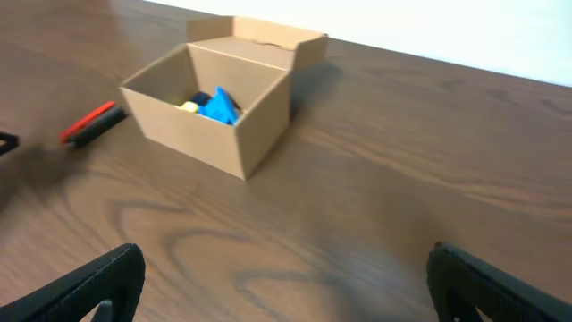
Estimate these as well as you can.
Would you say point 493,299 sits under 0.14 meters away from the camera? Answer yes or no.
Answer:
Yes.
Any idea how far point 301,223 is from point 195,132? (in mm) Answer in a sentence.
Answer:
From point 301,223 to point 195,132 it is 180 millimeters.
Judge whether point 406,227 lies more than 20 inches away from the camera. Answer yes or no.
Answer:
No.
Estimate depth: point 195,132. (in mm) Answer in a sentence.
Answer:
From the viewpoint of this photo, point 195,132 is 380 millimeters away.
